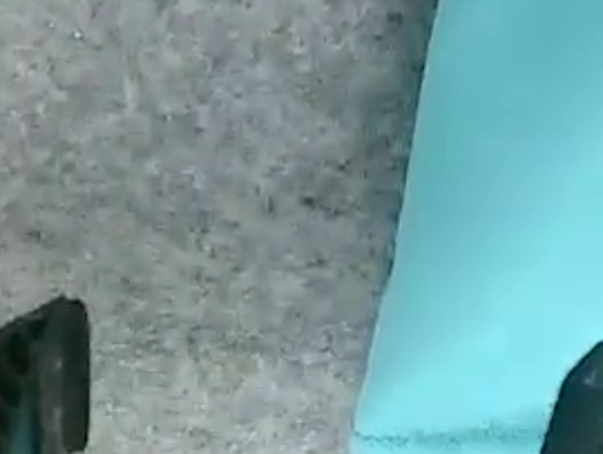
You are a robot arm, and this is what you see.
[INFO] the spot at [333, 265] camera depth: 0.213 metres
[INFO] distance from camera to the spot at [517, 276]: 0.192 metres
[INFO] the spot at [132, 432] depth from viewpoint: 0.227 metres
